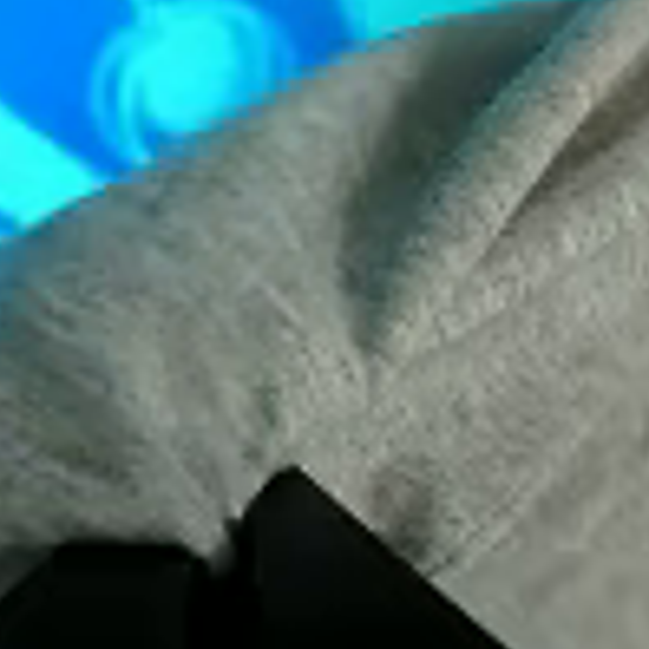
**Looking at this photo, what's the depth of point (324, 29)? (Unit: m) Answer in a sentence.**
Looking through the camera, point (324, 29) is about 0.285 meters away.

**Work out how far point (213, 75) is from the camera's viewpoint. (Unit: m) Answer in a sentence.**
From the viewpoint of this photo, point (213, 75) is 0.277 meters away.

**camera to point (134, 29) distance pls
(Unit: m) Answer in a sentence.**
In this image, the depth of point (134, 29) is roughly 0.267 meters.

